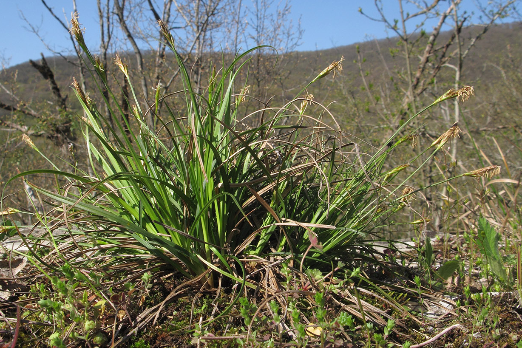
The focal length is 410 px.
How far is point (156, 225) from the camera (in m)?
0.26
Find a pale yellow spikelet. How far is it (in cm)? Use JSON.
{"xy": [484, 172], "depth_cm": 23.8}
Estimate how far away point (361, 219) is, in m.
0.26
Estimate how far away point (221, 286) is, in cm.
25.0
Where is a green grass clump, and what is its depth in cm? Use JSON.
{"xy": [222, 199], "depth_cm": 24.8}
